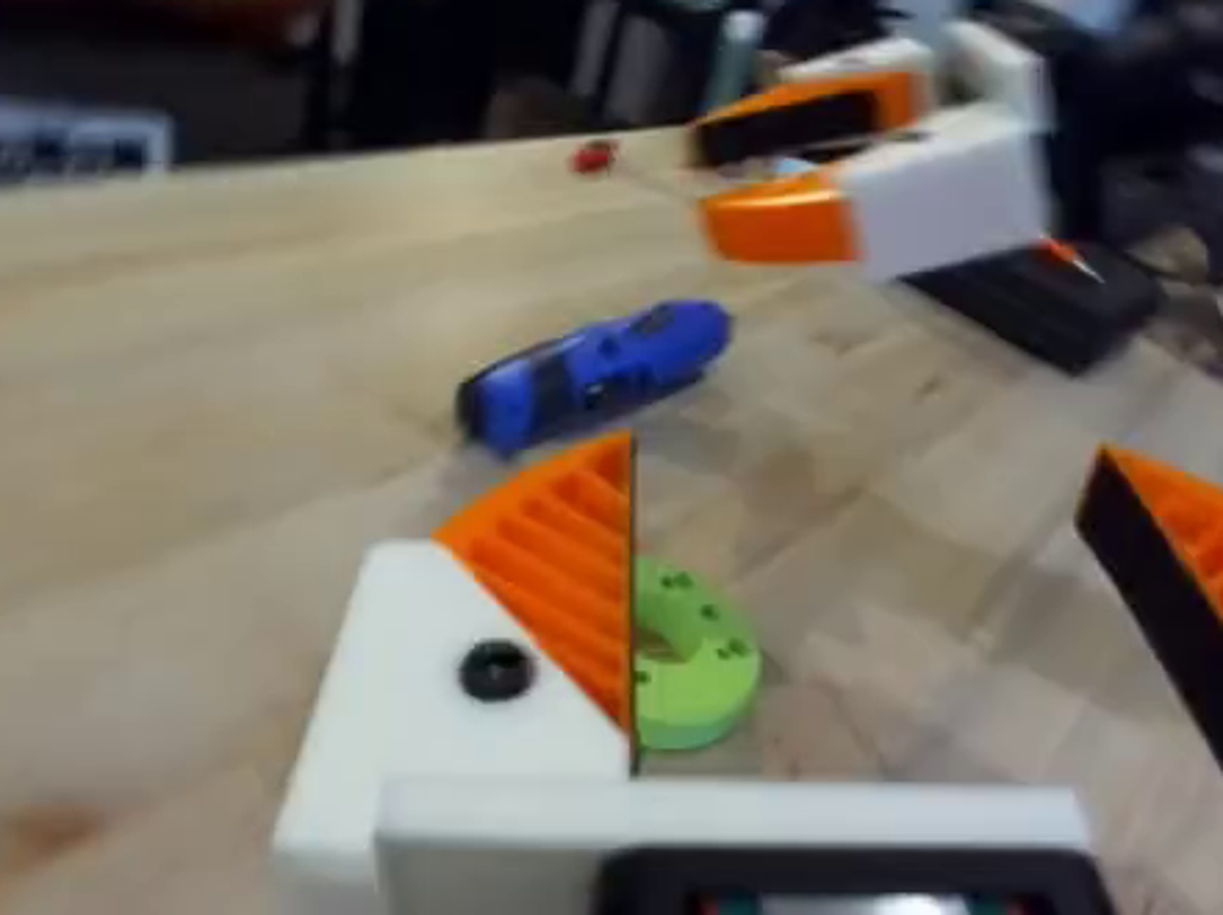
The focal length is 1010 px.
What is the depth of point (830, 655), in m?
0.442
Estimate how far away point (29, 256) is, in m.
0.518
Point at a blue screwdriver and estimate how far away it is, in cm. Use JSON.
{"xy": [594, 372], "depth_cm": 51.2}
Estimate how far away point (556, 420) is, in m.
0.498
